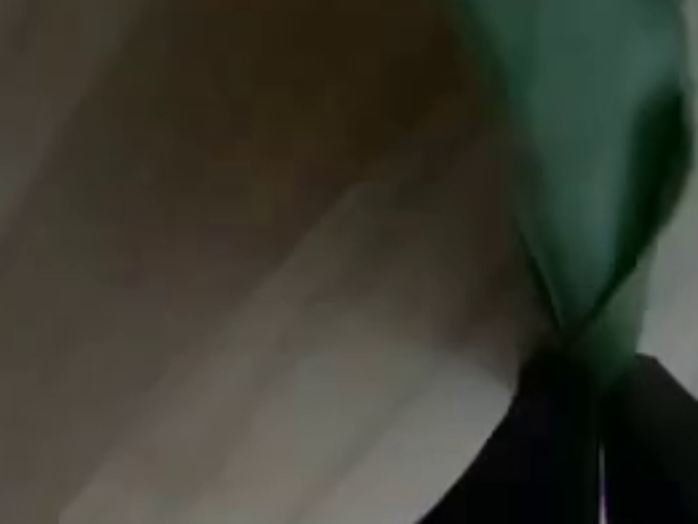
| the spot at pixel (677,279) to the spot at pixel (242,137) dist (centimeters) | 5.6 |
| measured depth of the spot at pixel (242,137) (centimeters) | 8.0 |
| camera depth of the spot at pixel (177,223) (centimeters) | 8.3 |
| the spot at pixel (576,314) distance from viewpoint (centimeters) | 10.0 |
